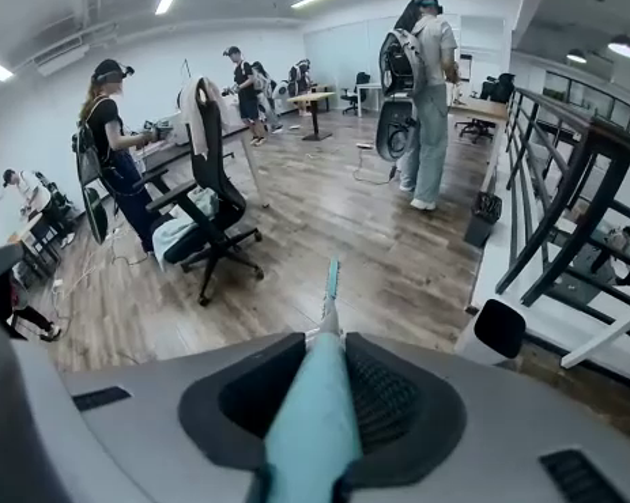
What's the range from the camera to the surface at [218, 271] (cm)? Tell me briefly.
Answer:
The depth of the surface at [218, 271] is 145.4 cm.
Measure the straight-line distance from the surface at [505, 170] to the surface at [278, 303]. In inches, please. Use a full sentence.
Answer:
A straight line from the surface at [505, 170] to the surface at [278, 303] would be 106.0 in long.
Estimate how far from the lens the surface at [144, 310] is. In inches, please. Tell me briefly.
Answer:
The depth of the surface at [144, 310] is 50.6 in.
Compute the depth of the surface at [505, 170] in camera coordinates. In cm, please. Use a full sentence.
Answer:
From the viewpoint of this photo, the surface at [505, 170] is 167.7 cm away.
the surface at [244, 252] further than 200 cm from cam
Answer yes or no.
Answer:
no
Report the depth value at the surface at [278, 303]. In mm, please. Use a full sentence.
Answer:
The surface at [278, 303] has a depth from the camera of 1202 mm.
